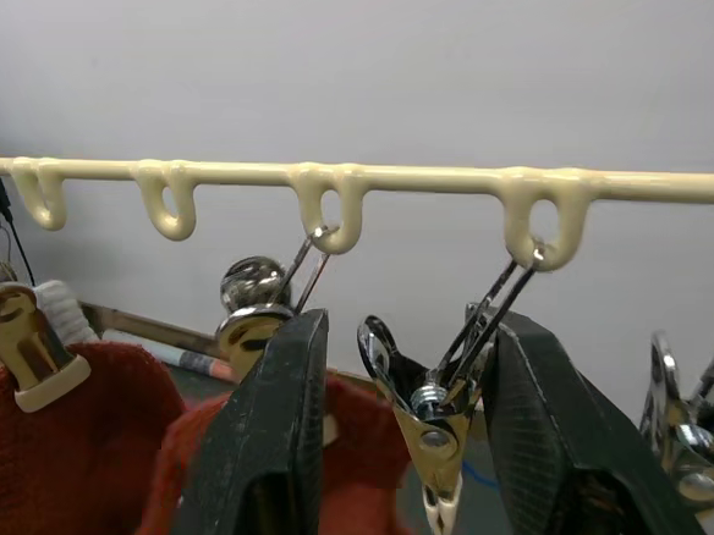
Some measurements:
what is distance of the spot at [405, 384] to the camera
(Unit: inches) -> About 4.2in.
Does the gap between the lens and the spot at [243, 446] exceed 4in? Reply YES or NO. -> NO
Distance of the spot at [488, 375] from the lens in inches? -> Roughly 3.4in from the viewpoint.
What's the distance from my viewpoint to the spot at [520, 395] in inches? -> Somewhere near 3.0in.
Estimate depth: the spot at [230, 414]. (Unit: inches) -> Approximately 2.7in.
Camera-to-spot at [274, 422] range in inches? -> The spot at [274, 422] sits about 2.6in away.
